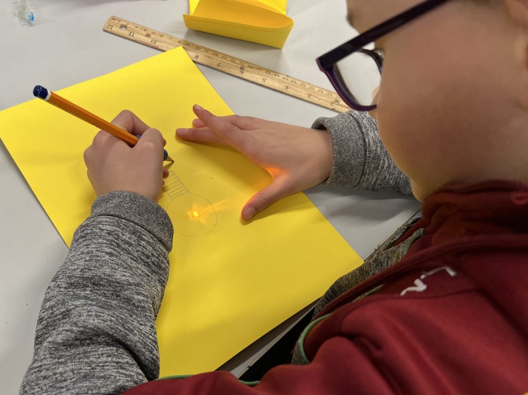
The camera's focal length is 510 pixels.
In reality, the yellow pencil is 0.8 cm wide.
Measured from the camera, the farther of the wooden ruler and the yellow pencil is the wooden ruler.
